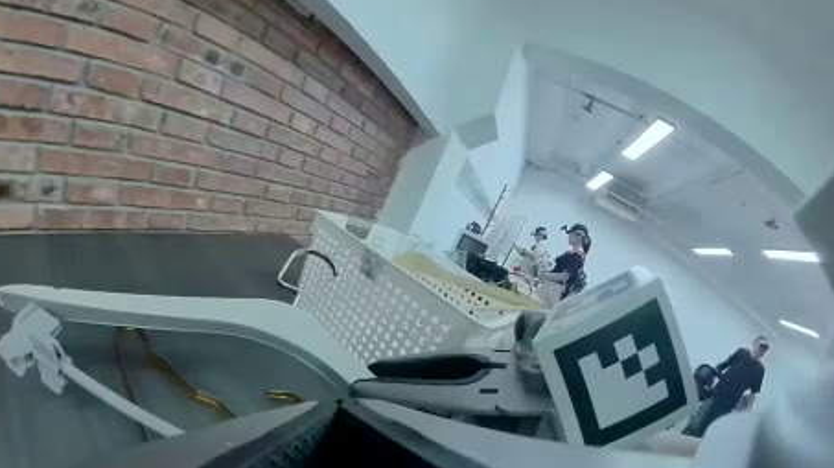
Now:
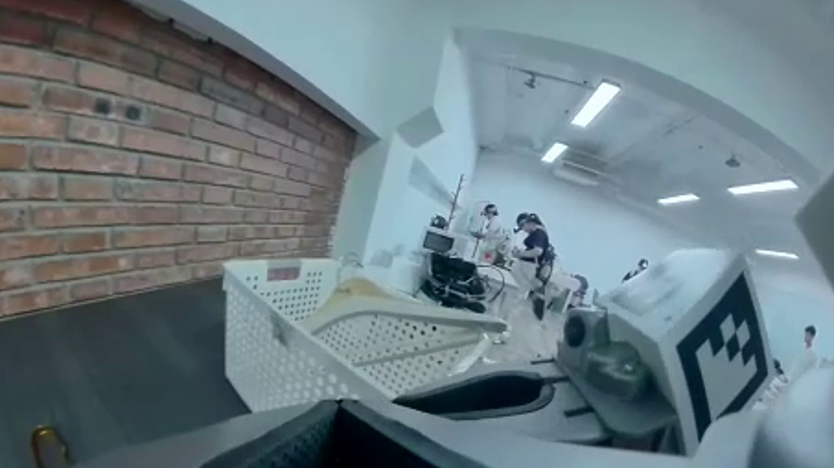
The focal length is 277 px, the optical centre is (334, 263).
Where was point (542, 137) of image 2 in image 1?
[590, 163]
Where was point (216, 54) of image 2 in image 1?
[314, 30]
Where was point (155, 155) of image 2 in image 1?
[248, 111]
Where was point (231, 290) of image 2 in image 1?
[319, 232]
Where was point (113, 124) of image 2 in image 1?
[218, 75]
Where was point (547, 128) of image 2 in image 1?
[597, 155]
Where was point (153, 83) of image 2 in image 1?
[258, 46]
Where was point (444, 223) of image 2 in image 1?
[479, 230]
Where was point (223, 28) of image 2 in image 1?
[330, 9]
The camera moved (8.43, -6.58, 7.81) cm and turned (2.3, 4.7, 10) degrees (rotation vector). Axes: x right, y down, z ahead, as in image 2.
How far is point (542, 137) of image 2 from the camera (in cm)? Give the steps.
Same point in image 1: (590, 163)
Lens distortion: too large to triangulate
Estimated depth ≈ 405.8 cm
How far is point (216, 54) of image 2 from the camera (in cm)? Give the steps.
Same point in image 1: (314, 30)
Lens distortion: too large to triangulate
Estimated depth ≈ 60.9 cm
